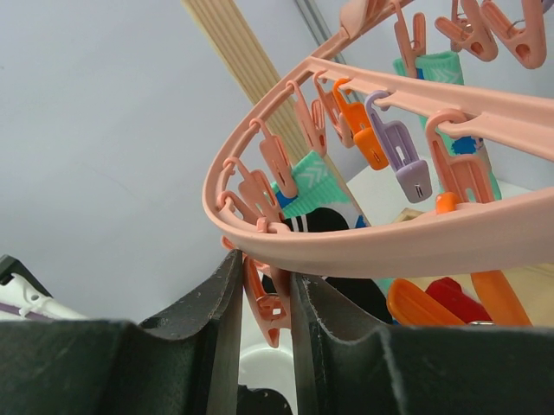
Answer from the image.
- the pink clip peg at (275, 314) distance from pixel (156, 209): 74 centimeters
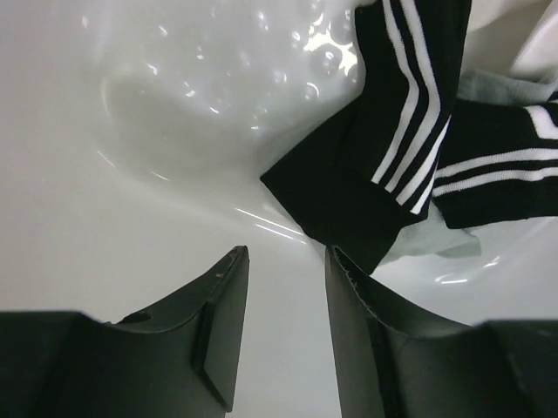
- pixel (55, 285) distance from the black striped sock at (349, 174): 21 centimeters
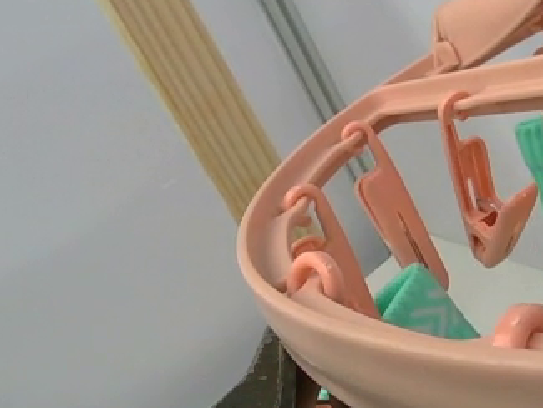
- pixel (147, 367) distance from pixel (268, 285): 76 centimeters
